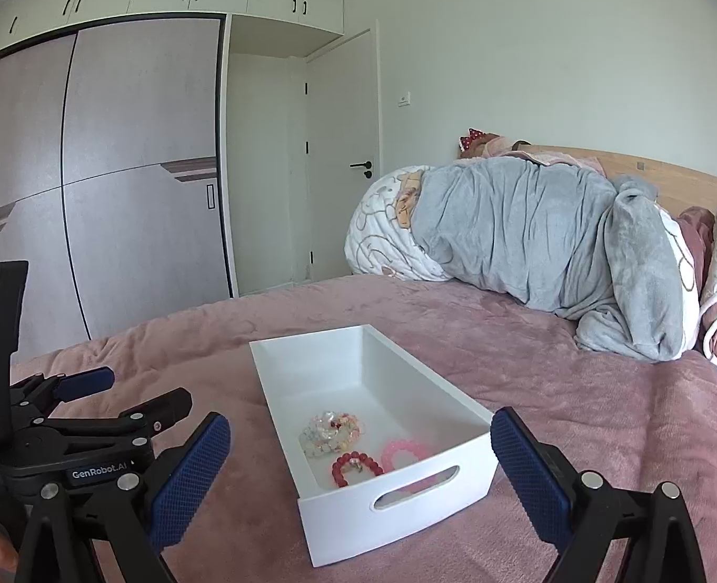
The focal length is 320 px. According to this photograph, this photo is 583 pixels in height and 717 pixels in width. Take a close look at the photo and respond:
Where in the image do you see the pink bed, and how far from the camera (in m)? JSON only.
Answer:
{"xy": [599, 443], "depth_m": 0.280}

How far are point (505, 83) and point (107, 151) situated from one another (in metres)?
1.994

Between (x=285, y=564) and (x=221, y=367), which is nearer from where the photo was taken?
(x=285, y=564)

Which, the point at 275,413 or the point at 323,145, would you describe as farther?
the point at 323,145

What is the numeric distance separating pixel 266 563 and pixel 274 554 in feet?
0.038

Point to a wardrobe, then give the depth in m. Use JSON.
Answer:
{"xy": [99, 179], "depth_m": 1.191}

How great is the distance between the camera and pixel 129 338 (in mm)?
529

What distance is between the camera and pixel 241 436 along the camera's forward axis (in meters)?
0.360

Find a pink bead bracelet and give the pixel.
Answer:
[407,452]

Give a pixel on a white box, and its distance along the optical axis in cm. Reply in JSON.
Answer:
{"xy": [378, 516], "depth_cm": 20.5}

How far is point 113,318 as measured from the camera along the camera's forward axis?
1.379 meters

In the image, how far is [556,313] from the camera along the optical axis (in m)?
0.735

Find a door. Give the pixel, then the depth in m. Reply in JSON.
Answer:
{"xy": [344, 164], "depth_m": 2.209}

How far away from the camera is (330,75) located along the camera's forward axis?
2.094 meters

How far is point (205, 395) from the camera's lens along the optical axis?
431mm

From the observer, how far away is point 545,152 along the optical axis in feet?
2.824

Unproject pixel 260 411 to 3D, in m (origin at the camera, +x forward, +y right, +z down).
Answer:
(0.419, -0.139, 0.166)

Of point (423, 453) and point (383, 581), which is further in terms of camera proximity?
point (423, 453)

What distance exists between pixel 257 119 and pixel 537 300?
7.771 ft

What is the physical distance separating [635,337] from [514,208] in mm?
471

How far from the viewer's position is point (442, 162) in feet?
5.233

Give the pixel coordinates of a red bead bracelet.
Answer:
(357,467)

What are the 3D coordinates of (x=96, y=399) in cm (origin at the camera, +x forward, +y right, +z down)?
(37.5, -42.9, 16.4)
